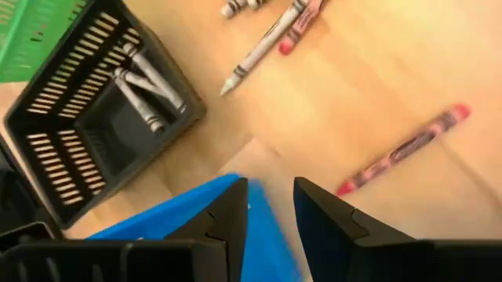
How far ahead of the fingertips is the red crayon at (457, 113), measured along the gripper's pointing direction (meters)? 0.049 meters.
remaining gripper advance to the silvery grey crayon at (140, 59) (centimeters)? Roughly 11.0 centimeters.
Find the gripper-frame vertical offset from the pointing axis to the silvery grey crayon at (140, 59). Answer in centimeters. It's 4.7 centimeters up.
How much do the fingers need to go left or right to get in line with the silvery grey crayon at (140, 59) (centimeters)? It's 9.6 centimeters to the left.
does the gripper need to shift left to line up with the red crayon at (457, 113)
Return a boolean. False
